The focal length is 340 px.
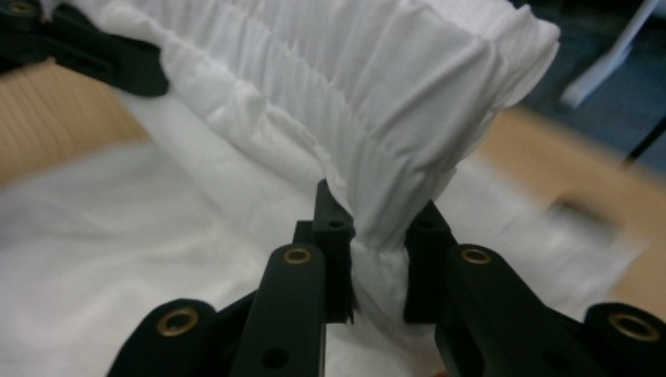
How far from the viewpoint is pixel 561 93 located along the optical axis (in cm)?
137.2

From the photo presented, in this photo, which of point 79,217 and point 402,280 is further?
point 79,217

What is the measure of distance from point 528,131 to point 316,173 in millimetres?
305

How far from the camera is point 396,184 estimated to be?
0.242ft

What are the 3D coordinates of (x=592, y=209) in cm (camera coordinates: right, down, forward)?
(21.2, 1.8, 27.6)

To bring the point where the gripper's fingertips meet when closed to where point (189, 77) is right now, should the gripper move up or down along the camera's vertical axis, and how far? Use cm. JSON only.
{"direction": "up", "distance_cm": 4.5}

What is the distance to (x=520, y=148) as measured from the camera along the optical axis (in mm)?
319

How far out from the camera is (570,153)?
0.316 m

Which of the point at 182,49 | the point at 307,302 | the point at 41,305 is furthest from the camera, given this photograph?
the point at 41,305

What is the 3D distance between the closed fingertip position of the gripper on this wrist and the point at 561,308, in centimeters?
19.7

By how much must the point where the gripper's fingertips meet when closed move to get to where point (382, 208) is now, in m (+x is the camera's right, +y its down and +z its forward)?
(0.002, -0.002, -0.036)

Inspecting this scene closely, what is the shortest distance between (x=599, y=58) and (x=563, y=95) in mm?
385

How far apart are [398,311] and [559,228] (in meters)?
0.247

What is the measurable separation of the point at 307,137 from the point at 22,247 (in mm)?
285

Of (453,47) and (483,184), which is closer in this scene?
(453,47)

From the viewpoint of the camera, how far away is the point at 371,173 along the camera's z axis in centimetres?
7.9

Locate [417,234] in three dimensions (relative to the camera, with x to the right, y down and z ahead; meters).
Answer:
(0.019, 0.010, 0.075)

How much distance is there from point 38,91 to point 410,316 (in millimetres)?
480

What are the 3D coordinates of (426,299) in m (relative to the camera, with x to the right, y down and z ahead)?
(0.021, 0.025, 0.077)

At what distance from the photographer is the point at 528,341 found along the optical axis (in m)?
0.048

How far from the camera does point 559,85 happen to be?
1.418m

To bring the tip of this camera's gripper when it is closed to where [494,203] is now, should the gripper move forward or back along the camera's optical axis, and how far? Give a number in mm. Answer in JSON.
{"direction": "forward", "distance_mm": 167}

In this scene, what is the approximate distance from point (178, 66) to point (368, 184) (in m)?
0.086

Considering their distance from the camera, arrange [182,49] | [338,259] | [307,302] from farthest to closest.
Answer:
[182,49] > [338,259] > [307,302]

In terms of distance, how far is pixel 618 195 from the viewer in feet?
0.934

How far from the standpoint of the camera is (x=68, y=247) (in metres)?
0.258

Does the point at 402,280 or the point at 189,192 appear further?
the point at 189,192
